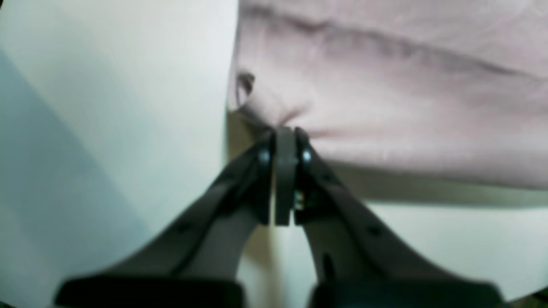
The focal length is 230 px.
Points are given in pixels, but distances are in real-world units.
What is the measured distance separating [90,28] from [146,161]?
97 mm

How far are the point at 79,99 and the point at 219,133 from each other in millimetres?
96

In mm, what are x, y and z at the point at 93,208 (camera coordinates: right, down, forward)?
(-127, 36, 159)

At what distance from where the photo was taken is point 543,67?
0.19 meters

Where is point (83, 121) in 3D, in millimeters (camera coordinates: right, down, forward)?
(-132, -24, 156)

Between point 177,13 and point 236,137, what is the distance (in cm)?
9.4

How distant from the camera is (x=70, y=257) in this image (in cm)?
15.9

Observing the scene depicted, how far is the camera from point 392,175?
175mm

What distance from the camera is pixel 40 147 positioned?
15.4 centimetres

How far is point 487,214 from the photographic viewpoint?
188 millimetres

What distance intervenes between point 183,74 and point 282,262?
15.4 centimetres

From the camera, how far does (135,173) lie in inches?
6.33

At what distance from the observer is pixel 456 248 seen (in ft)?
0.61

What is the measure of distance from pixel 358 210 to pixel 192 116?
0.435 feet

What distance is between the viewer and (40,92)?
15.3cm

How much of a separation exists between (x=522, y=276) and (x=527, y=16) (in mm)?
219

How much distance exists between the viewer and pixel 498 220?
0.19m

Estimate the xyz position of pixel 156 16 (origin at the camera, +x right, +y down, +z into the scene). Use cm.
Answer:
(-8.3, -9.6, 15.8)
